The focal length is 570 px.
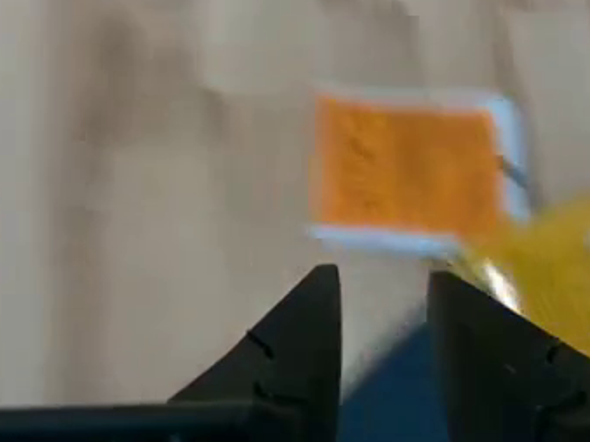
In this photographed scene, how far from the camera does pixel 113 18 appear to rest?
221 mm

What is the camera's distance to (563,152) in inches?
8.79

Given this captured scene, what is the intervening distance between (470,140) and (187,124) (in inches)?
4.30

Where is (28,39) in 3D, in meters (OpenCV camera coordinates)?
(-0.099, -0.068, 0.215)

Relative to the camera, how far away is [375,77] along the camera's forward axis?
0.225m

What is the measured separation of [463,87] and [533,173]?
0.045m

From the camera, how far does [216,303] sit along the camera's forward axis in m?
0.192

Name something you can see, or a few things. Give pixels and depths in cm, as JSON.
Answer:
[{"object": "orange packet", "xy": [409, 167], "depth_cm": 21.0}]

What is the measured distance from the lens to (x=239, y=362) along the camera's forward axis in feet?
0.231

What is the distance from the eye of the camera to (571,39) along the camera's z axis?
241 millimetres

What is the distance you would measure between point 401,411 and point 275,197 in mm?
85

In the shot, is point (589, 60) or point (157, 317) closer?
point (157, 317)

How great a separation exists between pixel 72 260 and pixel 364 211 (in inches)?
3.93

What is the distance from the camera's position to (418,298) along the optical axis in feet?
0.654

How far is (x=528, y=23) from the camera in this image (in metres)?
0.241

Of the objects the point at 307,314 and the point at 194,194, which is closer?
the point at 307,314

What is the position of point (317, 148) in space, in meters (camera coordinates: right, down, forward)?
(0.009, -0.027, 0.212)

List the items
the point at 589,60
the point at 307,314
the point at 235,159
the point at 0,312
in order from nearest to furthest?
the point at 307,314
the point at 0,312
the point at 235,159
the point at 589,60
